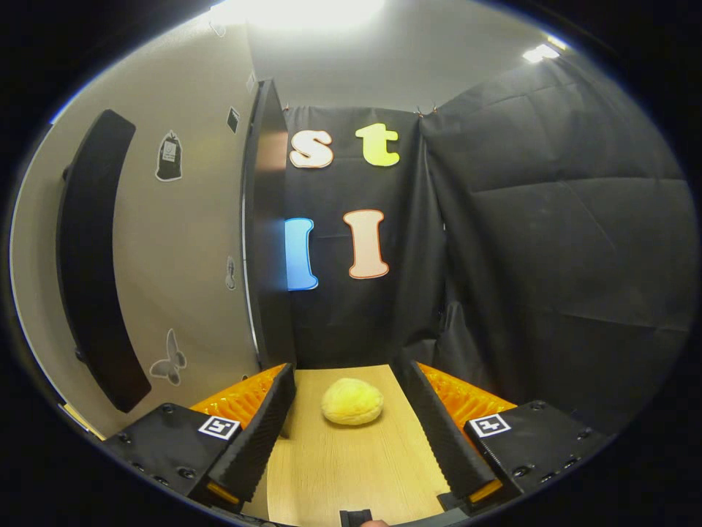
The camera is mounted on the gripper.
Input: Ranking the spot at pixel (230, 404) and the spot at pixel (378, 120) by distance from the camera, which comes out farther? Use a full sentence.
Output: Between the spot at pixel (230, 404) and the spot at pixel (378, 120), the object deeper in the scene is the spot at pixel (378, 120).
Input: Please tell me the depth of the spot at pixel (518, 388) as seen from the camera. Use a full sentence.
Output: The z-distance from the camera to the spot at pixel (518, 388) is 0.50 metres.
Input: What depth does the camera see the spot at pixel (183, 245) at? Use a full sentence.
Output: The spot at pixel (183, 245) has a depth from the camera of 0.18 metres.
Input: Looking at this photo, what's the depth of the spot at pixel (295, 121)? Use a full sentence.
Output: The spot at pixel (295, 121) sits 0.89 metres from the camera.
